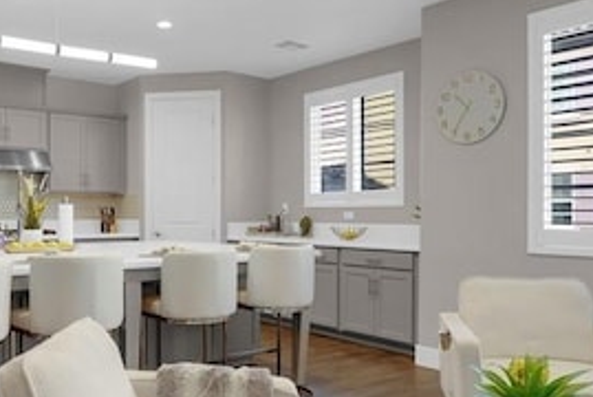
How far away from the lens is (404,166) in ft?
19.0

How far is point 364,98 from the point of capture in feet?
20.3

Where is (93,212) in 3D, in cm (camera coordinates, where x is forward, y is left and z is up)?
(669, 242, -17)

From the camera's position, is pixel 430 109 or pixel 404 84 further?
pixel 404 84

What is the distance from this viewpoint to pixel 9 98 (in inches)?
229

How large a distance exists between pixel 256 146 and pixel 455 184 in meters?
2.84

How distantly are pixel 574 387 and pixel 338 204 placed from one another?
4.57m

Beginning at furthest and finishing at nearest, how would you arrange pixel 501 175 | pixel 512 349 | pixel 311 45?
pixel 311 45 > pixel 501 175 > pixel 512 349

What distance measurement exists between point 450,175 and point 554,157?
0.69 meters

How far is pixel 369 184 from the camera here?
6.13 metres

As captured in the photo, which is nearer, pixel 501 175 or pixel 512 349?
pixel 512 349

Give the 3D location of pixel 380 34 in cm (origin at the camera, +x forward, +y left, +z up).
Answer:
(555, -68, 145)

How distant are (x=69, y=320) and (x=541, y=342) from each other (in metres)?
2.30

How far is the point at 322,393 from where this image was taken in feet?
12.7

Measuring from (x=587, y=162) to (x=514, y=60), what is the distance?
815 millimetres

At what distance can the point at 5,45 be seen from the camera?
3135 millimetres

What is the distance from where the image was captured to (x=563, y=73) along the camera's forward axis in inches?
163

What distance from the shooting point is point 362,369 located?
4.52m

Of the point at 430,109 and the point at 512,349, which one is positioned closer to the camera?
the point at 512,349

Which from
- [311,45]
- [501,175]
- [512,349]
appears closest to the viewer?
[512,349]

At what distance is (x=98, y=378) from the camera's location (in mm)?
1574

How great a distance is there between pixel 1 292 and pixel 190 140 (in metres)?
4.26

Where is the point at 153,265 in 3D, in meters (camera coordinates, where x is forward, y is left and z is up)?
(3.28, 0.83, -0.38)
